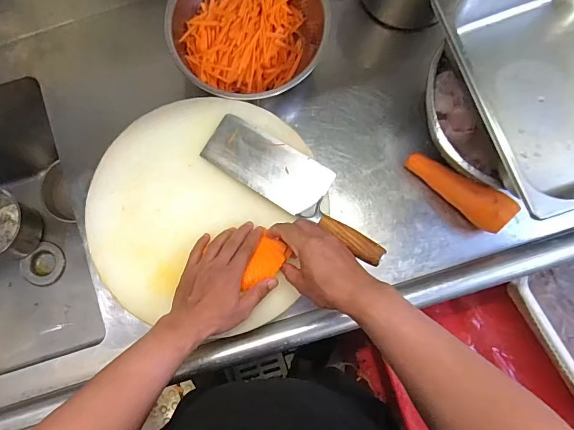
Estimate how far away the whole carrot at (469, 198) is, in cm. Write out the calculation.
Opposite edges: (404, 165), (514, 217)
True span: about 18.9 cm
Apparent span = sqrt((514 - 404)^2 + (217 - 165)^2) = 122 px
Focal length: about 380 px
Depth = focal length * true span / apparent span = 380 * 18.9 / 122 = 58.9 cm
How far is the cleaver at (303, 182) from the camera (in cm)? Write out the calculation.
Opposite edges: (210, 137), (385, 250)
True span: about 29.9 cm
Apparent span = sqrt((385 - 210)^2 + (250 - 137)^2) = 208 px
Depth = focal length * true span / apparent span = 380 * 29.9 / 208 = 54.6 cm
